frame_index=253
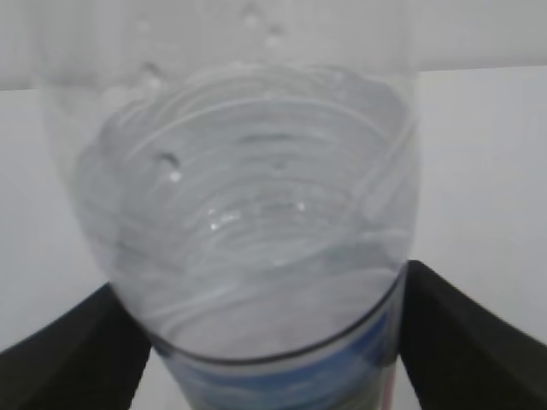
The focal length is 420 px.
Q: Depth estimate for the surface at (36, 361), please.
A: 7.0cm
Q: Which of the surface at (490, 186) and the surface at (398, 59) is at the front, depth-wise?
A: the surface at (490, 186)
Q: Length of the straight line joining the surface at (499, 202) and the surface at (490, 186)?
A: 1.4cm
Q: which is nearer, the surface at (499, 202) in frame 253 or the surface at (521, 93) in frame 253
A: the surface at (499, 202) in frame 253
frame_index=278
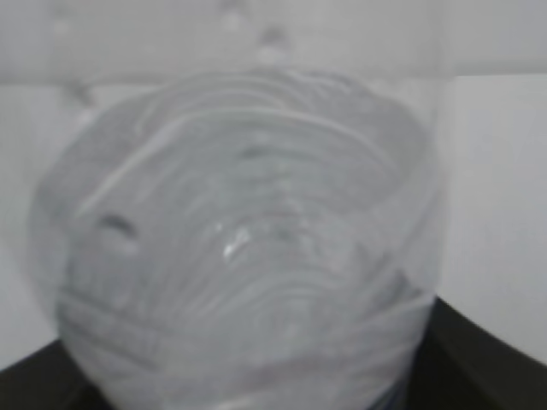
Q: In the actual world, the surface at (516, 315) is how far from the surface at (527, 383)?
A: 14.7cm
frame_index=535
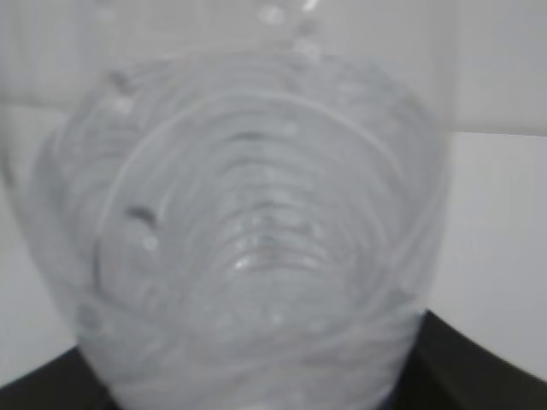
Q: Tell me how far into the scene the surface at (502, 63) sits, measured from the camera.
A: 40.1cm
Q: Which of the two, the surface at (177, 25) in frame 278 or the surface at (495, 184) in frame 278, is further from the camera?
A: the surface at (177, 25) in frame 278
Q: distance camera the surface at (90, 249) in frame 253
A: 26.5cm
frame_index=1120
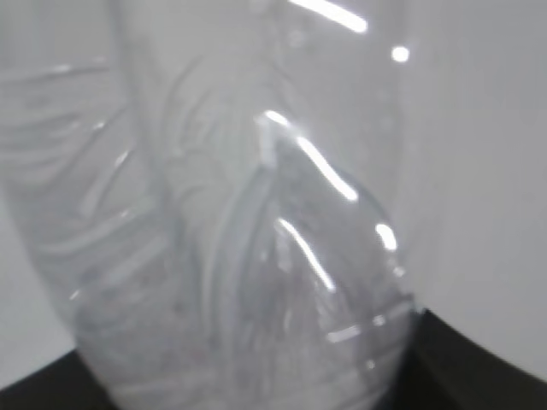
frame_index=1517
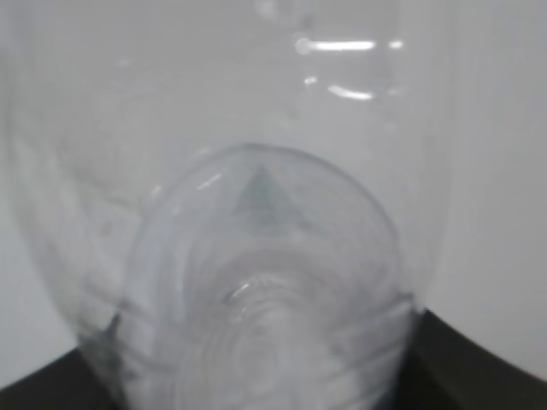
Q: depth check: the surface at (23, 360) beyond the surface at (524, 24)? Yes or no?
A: no
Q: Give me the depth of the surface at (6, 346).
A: 29.4cm
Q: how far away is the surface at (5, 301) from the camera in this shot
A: 32.0cm
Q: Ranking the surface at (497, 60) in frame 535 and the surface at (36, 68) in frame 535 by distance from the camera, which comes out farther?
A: the surface at (36, 68) in frame 535
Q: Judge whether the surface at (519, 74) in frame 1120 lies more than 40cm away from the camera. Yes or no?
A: no
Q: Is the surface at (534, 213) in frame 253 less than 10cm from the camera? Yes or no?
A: no
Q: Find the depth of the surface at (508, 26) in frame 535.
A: 37.9cm
